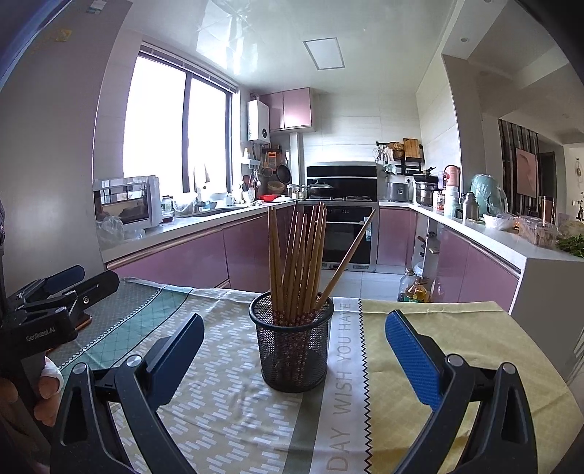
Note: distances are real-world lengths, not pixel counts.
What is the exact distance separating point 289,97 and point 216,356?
9.212ft

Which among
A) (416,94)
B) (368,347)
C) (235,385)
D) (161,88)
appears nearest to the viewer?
(235,385)

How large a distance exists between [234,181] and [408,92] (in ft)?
7.706

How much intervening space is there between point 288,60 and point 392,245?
2.129m

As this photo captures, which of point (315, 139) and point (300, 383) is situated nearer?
point (300, 383)

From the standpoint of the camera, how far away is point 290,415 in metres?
0.179

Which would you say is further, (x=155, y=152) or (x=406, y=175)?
(x=406, y=175)

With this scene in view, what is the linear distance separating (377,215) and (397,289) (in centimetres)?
74.9

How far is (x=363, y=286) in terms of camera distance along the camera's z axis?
200.0cm

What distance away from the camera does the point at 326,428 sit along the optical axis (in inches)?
6.28

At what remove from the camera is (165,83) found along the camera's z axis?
115.3 cm

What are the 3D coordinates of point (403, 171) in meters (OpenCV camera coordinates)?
(1.297, -0.954, 2.299)

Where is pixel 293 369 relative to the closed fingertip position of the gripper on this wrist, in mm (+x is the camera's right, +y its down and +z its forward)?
(-1, 80, 74)

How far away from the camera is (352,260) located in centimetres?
231.7

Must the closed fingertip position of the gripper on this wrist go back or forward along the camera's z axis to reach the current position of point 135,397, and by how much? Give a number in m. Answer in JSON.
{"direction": "back", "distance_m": 0.087}

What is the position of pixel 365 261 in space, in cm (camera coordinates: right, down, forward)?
(76.0, 10.2, 227.6)

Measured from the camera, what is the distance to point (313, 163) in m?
2.563

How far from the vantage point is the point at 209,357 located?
0.262 metres

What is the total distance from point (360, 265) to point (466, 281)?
62.13 inches

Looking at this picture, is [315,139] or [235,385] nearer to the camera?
[235,385]

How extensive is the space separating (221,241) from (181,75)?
1562mm

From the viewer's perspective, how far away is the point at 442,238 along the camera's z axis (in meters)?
1.080

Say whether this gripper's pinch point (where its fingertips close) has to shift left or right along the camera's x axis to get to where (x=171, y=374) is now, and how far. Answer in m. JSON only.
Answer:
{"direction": "left", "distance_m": 0.047}

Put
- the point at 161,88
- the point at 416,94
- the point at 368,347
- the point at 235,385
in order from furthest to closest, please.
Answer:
the point at 416,94
the point at 161,88
the point at 368,347
the point at 235,385

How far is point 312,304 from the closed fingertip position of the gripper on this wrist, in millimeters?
112

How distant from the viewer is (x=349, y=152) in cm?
245.6

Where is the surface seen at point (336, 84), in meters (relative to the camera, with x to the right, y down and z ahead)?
(0.496, -1.934, 2.015)
